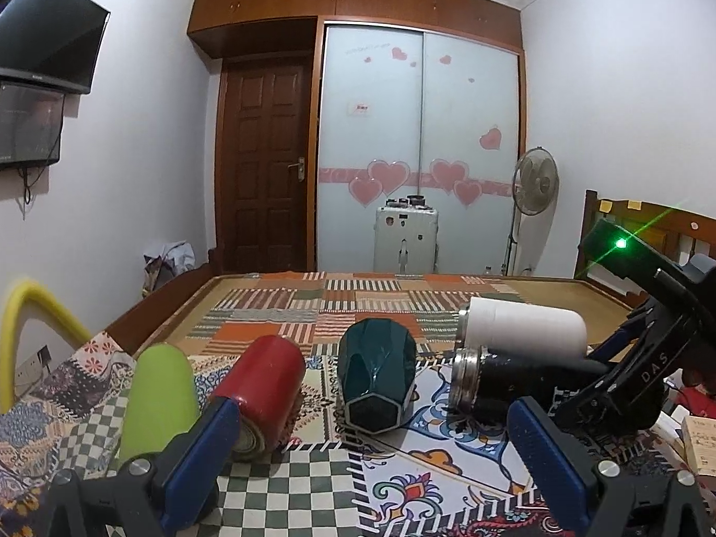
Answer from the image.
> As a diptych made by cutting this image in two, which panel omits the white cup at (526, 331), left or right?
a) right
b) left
b)
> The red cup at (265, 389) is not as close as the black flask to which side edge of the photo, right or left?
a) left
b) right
b)
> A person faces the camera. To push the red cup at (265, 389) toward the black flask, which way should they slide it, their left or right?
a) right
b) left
b)
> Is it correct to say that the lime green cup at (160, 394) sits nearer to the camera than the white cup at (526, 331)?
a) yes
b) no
a)
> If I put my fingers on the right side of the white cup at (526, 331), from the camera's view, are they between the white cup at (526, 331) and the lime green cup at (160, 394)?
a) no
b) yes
a)
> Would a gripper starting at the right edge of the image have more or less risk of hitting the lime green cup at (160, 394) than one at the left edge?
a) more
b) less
b)
